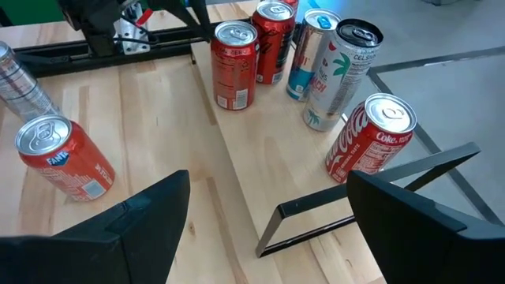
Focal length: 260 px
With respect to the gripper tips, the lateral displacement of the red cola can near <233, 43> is 31 mm to the left.
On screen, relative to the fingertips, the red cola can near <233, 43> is higher.
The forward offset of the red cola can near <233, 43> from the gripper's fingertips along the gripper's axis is 240 mm.
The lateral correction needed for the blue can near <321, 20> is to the right.
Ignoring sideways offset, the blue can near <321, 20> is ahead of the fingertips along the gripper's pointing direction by 275 mm.
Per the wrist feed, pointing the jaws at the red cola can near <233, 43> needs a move up.
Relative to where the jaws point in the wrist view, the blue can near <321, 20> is 84 mm up.
